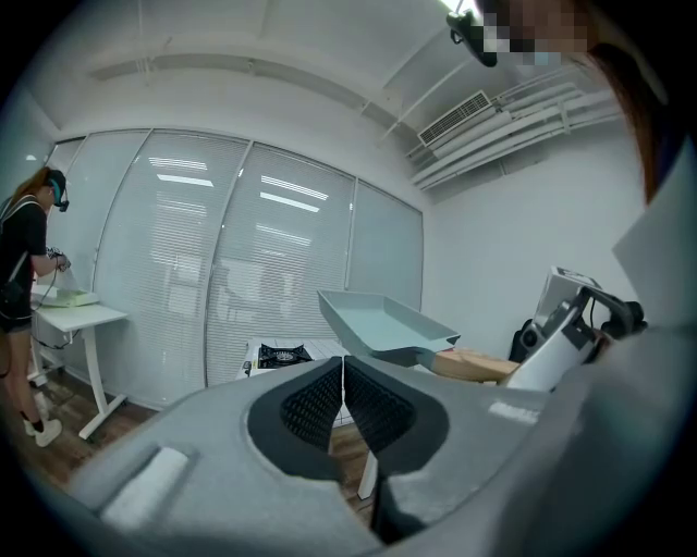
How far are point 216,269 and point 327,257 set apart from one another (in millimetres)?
845

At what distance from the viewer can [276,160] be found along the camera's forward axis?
1.193 meters

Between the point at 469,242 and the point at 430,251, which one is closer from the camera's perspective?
the point at 469,242

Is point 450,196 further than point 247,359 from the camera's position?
Yes

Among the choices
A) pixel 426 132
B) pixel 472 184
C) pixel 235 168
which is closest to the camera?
pixel 235 168

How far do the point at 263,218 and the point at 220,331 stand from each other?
0.883m

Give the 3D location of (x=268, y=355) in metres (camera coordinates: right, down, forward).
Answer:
(-0.308, 0.308, 0.571)

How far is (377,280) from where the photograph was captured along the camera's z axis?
1549 mm

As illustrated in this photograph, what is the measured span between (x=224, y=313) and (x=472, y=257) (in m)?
2.296

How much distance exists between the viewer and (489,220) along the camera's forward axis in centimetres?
138.3

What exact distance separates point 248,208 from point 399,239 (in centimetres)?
147.1

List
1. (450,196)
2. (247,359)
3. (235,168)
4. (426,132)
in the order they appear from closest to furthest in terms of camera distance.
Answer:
1. (247,359)
2. (235,168)
3. (426,132)
4. (450,196)

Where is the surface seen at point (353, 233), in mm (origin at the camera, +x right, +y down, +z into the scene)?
(54, -396, 1465)

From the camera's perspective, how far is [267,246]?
1140 mm

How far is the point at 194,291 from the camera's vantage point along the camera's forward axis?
87.7cm

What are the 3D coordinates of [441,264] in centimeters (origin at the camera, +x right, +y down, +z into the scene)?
(112.2, -14.1, 180.0)

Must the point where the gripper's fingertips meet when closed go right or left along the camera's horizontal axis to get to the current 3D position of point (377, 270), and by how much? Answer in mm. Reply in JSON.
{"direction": "right", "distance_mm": 279}

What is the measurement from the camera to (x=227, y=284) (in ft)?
3.268

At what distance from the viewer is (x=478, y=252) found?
1.449 meters

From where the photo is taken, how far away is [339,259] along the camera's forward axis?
4.581ft

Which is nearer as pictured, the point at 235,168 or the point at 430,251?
the point at 235,168

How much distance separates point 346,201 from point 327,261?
0.625 metres

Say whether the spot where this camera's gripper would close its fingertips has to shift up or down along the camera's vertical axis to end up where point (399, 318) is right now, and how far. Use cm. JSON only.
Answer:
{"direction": "down", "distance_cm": 2.9}

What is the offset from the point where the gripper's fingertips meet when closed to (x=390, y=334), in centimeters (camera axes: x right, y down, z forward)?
(6.3, 4.2, 14.8)

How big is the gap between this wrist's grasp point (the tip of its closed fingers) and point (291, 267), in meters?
1.191

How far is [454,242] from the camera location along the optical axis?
1.713m

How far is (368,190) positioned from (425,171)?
90.5 centimetres
